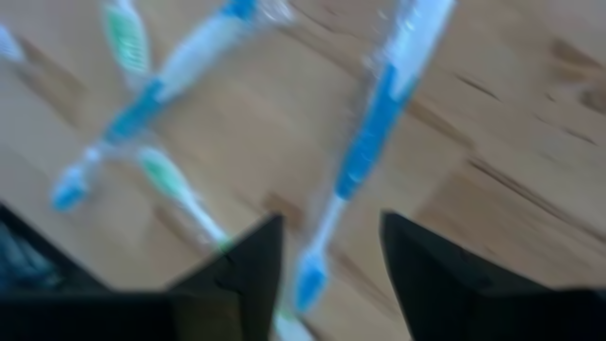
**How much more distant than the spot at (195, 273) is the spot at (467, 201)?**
6.3 centimeters

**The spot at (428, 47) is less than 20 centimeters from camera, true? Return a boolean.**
True

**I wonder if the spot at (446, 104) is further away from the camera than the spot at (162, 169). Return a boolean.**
False

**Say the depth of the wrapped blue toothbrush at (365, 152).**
13.4 centimeters

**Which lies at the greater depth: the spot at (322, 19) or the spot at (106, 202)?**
The spot at (106, 202)

